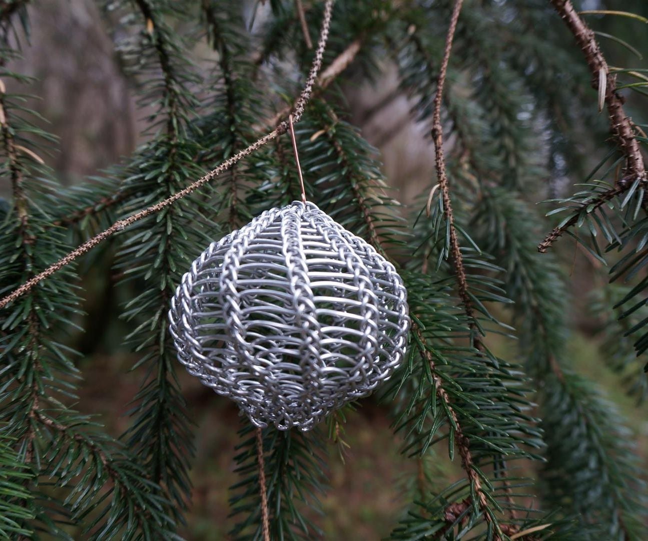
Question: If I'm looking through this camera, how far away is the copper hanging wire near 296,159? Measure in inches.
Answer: 8.0 inches

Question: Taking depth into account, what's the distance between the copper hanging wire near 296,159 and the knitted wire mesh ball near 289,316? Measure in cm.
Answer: 5.0 centimeters

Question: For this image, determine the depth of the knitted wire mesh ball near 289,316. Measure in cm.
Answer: 19.2 centimeters

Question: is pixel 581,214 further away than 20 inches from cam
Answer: No

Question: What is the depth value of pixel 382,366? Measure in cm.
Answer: 18.2 centimeters

